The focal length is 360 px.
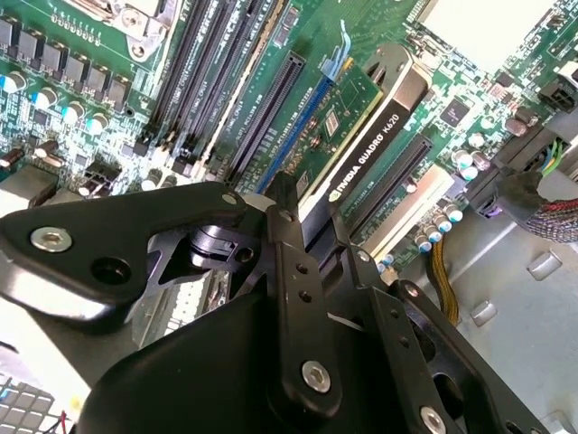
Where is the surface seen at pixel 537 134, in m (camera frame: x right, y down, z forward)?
(0.127, -0.042, 0.179)

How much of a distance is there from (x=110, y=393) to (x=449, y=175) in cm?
18.9

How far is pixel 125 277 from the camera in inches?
2.74

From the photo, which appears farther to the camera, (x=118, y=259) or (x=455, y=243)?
(x=455, y=243)

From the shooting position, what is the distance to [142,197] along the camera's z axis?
0.293 feet

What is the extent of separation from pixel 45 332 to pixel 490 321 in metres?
0.194

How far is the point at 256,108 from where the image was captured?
0.186 meters

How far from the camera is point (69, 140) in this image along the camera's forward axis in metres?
0.195

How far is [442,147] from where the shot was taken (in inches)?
7.79

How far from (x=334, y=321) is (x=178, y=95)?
5.66 inches

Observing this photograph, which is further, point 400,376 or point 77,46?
point 77,46

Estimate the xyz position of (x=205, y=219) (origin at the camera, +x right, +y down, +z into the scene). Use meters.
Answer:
(-0.023, 0.001, 0.099)

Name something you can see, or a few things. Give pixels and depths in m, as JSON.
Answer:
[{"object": "gpu", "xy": [367, 136], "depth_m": 0.125}]

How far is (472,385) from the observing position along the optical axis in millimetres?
90

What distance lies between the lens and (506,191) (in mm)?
155

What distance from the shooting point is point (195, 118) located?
18.7cm

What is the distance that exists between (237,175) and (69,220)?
0.447 ft

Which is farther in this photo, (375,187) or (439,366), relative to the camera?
(375,187)
